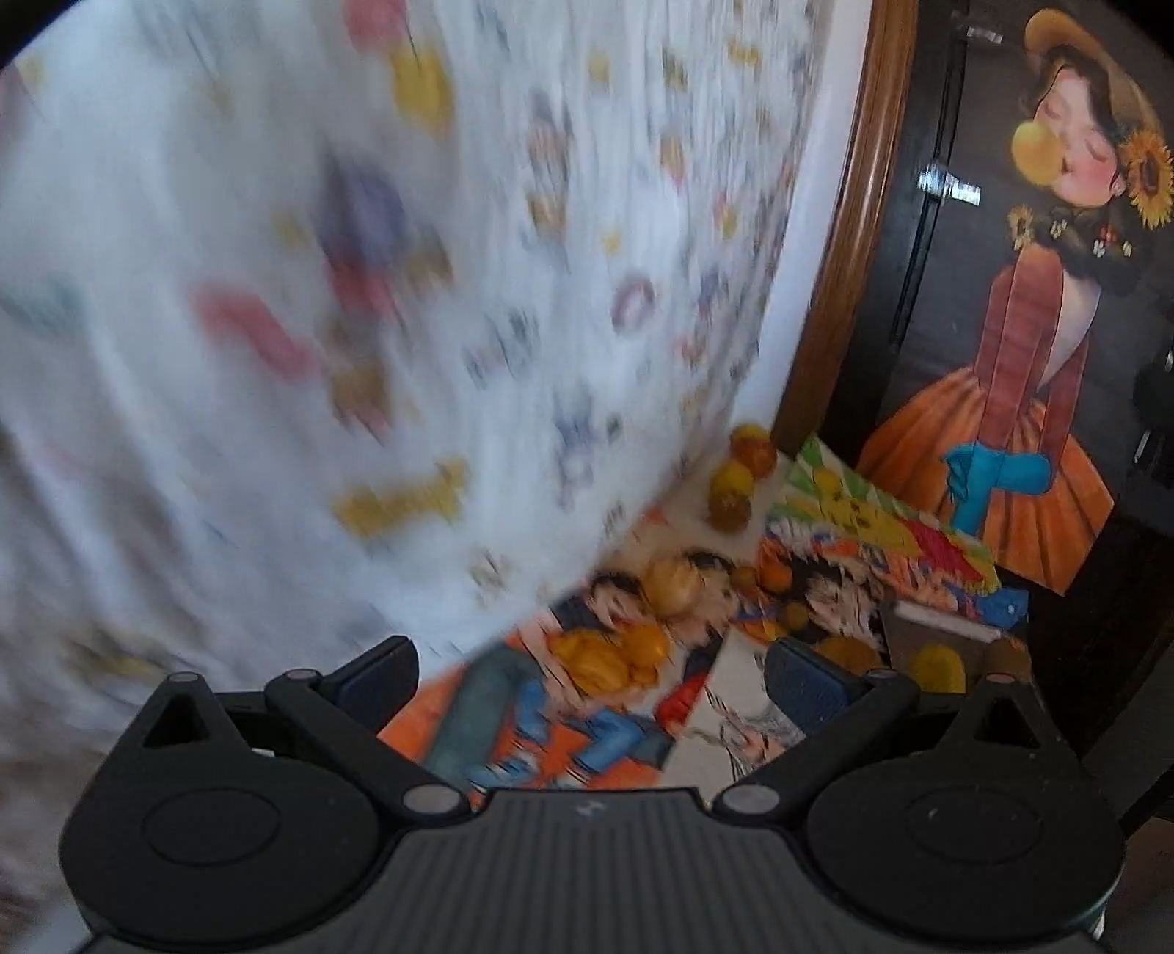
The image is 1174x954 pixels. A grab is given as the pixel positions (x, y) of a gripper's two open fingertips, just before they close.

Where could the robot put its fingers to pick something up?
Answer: [[621, 587], [712, 604]]

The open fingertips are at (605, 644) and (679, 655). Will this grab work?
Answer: Yes

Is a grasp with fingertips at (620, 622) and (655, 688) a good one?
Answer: Yes

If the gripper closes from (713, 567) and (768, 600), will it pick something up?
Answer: Yes

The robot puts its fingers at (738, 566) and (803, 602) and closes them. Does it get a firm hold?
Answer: Yes

